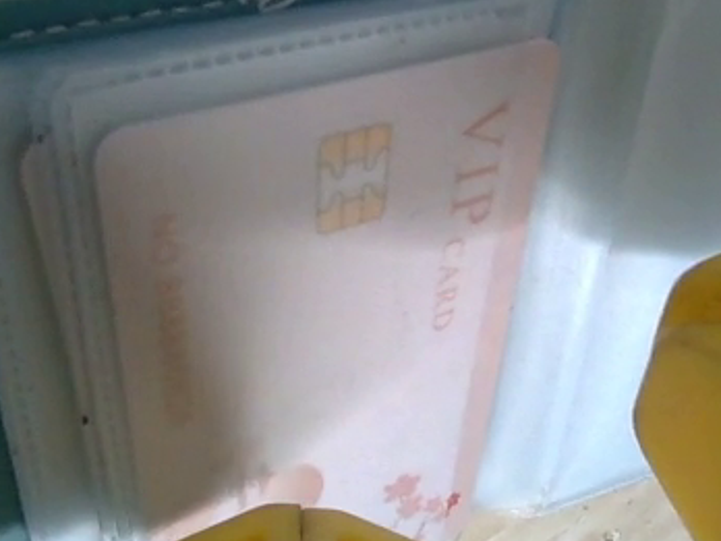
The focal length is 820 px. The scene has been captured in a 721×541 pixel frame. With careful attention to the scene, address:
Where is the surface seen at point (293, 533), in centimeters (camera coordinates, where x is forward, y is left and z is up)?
(8.3, 0.7, -2.7)

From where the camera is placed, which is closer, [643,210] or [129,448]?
[129,448]

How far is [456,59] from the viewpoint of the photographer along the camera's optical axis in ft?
0.28

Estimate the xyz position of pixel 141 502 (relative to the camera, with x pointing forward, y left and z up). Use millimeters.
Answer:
(91, 25, -26)

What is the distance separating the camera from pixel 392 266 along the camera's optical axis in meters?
0.10

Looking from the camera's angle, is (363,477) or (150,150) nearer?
(150,150)

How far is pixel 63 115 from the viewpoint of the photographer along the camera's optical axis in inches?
2.55

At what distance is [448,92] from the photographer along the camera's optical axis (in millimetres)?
87

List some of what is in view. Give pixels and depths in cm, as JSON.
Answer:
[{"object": "pale credit card", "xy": [266, 307], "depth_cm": 8.7}]

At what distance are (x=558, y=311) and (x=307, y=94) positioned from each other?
2.33 inches

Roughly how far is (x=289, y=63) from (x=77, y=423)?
4.2 centimetres

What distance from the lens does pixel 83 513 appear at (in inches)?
3.50

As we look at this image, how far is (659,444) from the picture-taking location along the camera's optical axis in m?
0.09

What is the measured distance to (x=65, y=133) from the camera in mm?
66

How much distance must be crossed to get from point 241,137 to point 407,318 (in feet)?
0.12

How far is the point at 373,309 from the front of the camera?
97mm

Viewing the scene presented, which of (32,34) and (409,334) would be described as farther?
(409,334)

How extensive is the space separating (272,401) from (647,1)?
6.7cm
